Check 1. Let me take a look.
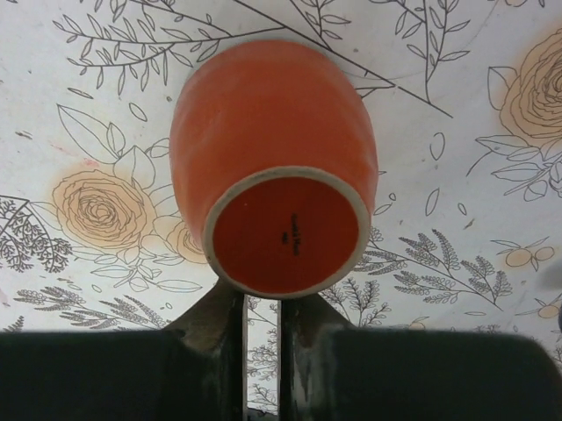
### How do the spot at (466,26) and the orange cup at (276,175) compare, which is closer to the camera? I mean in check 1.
The orange cup at (276,175)

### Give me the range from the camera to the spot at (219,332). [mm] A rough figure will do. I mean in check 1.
73 mm

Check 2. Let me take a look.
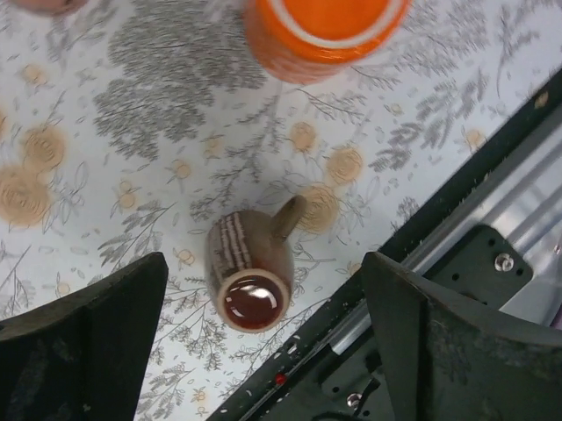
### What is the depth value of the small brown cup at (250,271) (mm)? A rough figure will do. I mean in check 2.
211 mm

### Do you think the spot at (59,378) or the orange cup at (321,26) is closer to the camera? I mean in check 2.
The spot at (59,378)

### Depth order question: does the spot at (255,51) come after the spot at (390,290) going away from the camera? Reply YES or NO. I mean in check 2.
YES

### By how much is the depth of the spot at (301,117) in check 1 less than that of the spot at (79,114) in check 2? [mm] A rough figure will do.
177 mm

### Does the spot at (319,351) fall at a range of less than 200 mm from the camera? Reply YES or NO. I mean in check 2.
NO

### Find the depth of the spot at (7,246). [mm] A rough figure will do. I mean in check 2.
277 mm

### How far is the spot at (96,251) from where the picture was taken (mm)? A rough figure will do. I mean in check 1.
161 mm

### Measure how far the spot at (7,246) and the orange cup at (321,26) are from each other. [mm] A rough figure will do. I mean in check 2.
270 mm

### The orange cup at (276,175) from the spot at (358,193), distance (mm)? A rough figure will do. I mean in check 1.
19 mm

